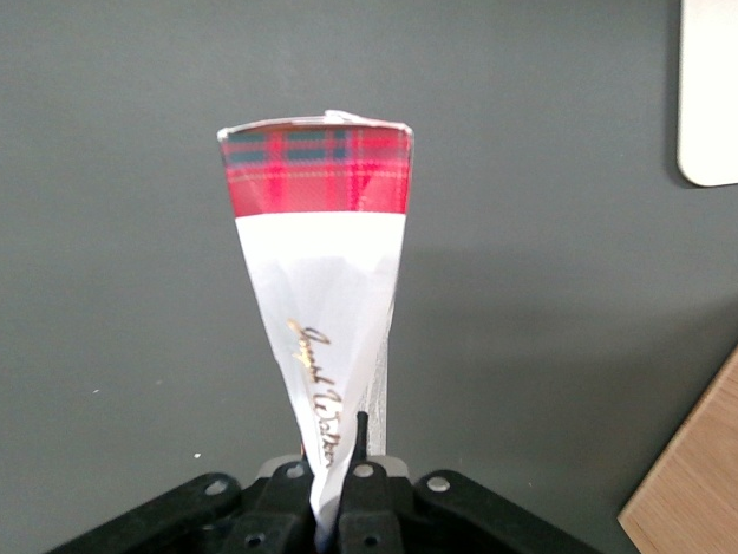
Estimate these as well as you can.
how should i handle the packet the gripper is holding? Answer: Grip it gently, since the thin packaging looks like it could crush or crease easily.
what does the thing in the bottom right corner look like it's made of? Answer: It looks like it's made of wood, or something with a wood-grain finish.
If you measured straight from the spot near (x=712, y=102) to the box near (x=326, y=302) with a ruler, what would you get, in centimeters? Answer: It comes to 55.3 centimetres.
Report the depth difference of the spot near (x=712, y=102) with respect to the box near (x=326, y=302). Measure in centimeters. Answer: It's 36.4 centimetres deeper.
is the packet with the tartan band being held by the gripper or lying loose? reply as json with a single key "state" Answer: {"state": "held by the gripper"}
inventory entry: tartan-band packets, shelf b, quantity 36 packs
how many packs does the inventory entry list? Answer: The entry lists 36 packs.
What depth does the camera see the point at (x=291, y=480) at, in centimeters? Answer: It's 11.2 centimetres away.
